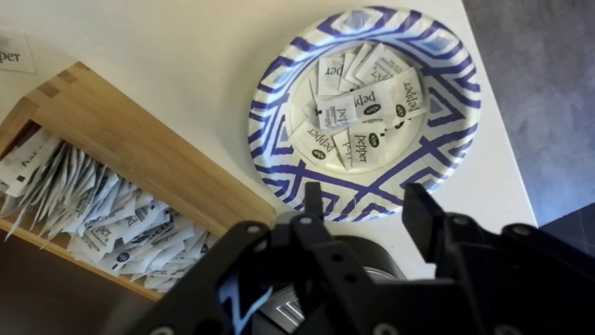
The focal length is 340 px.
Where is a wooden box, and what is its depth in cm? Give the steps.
Location: (154, 154)
Edge pixels: (18, 102), (238, 181)
Size in the image = √((238 - 18)² + (181 - 102)²) = 234 px
Actual size ≈ 14.1 cm
Distance = focal length · actual size / size in the image = 340 · 14.1 / 234 = 20.5 cm
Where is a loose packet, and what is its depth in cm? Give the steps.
Location: (16, 51)
Edge pixels: (18, 31), (18, 72)
Size in the image = 72 - 31 = 41 px
Actual size ≈ 2.5 cm
Distance = focal length · actual size / size in the image = 340 · 2.5 / 41 = 20.7 cm
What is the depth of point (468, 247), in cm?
10.2
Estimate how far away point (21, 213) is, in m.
0.190
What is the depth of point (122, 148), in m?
0.181
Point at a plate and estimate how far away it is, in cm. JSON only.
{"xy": [453, 107], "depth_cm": 22.1}
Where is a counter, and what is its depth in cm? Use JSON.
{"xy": [186, 56], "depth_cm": 21.6}
